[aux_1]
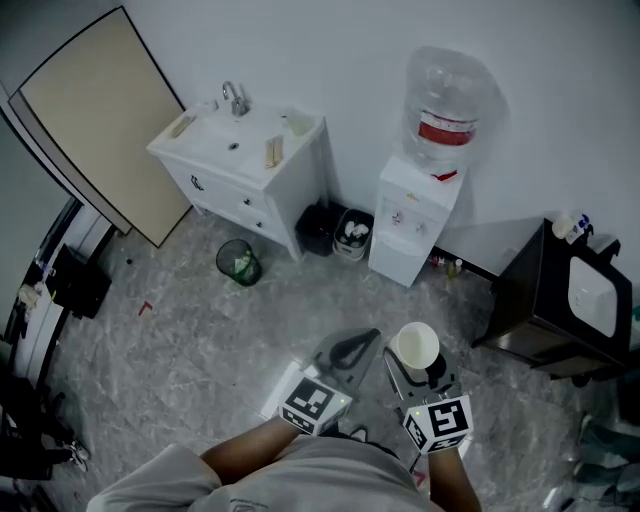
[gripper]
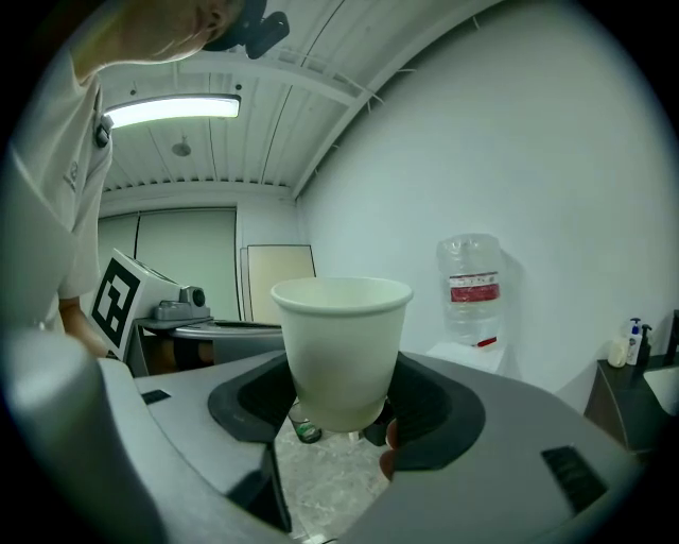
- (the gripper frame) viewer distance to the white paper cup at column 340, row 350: 0.2 feet
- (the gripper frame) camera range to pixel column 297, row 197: 8.8 feet
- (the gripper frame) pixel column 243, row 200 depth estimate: 7.3 feet
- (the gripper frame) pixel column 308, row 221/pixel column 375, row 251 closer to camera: pixel column 375, row 251
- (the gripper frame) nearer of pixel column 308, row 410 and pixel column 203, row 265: pixel column 308, row 410
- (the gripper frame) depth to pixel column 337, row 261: 5.8 feet
